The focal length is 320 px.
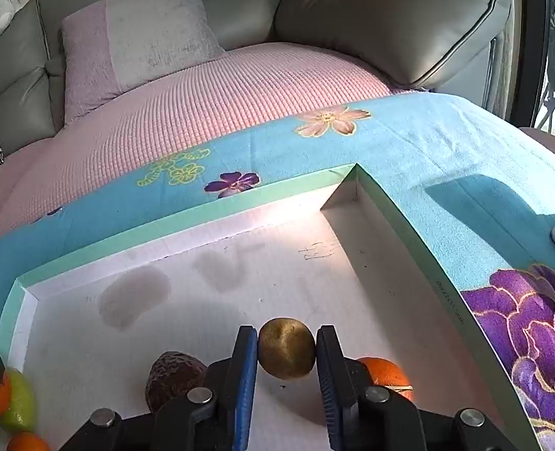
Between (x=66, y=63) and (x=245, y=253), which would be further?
(x=66, y=63)

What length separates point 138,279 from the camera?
208 millimetres

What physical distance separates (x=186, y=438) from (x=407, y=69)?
0.491 metres

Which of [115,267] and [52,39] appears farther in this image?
[52,39]

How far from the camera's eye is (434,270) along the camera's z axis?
0.144 meters

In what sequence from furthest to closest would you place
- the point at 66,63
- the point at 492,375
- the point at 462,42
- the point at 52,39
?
the point at 52,39
the point at 66,63
the point at 462,42
the point at 492,375

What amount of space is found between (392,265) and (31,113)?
1.044 meters

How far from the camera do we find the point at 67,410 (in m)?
0.139

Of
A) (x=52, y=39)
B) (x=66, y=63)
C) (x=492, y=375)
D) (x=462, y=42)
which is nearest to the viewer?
(x=492, y=375)

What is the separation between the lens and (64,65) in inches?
27.02

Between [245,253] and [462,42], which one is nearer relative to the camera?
[245,253]

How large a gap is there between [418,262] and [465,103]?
29.1 cm

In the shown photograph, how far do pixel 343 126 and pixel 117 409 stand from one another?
30.8cm

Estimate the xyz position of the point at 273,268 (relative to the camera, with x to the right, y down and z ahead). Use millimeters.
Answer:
(-3, 26, 195)

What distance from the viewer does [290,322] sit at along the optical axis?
121mm

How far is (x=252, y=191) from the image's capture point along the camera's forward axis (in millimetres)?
208

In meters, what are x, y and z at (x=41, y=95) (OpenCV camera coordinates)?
(-0.723, -0.419, 0.718)

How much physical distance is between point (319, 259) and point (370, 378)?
110 millimetres

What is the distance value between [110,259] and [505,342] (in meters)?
0.259

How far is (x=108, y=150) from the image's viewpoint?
1.311 ft

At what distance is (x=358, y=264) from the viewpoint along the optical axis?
0.184 m

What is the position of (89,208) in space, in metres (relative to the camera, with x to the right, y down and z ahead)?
(-0.200, -0.022, 0.296)

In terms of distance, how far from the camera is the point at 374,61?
44.9cm
